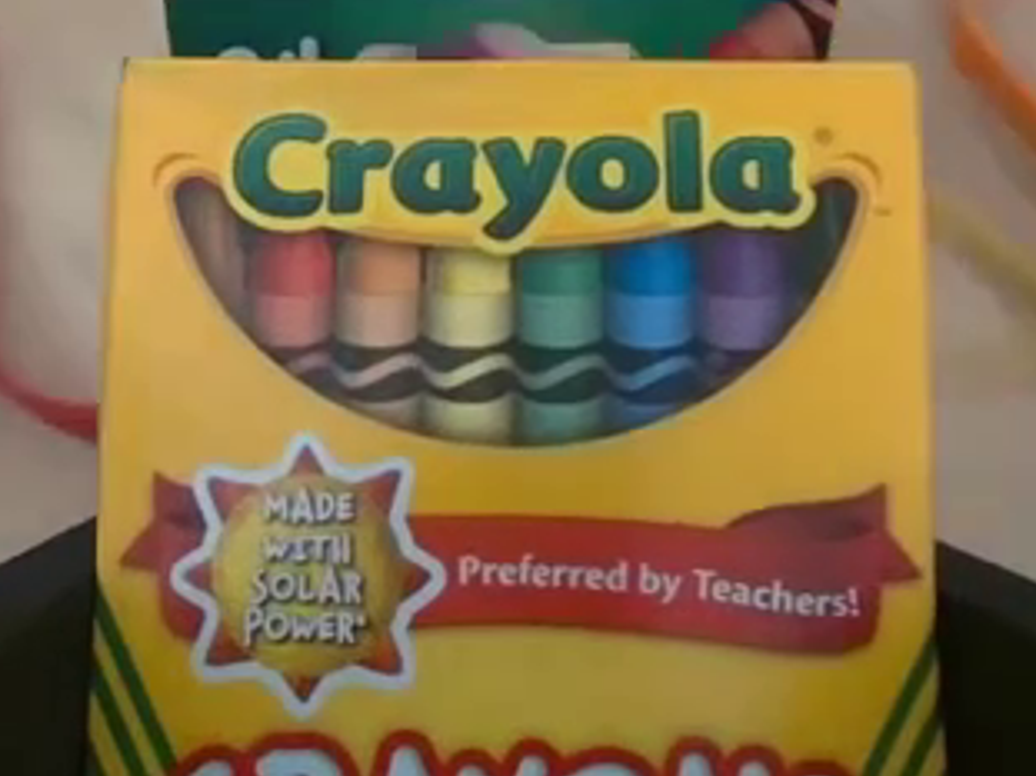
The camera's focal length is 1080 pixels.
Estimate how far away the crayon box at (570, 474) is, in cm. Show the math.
Actual size ≈ 6.6 cm
Edge pixels: (101, 474), (931, 474)
Apparent size = 931 − 101 = 830 px
Depth = focal length × actual size / apparent size = 1080 × 6.6 / 830 = 8.6 cm
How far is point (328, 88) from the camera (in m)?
0.091
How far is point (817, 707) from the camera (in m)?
0.082
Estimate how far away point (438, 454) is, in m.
0.086
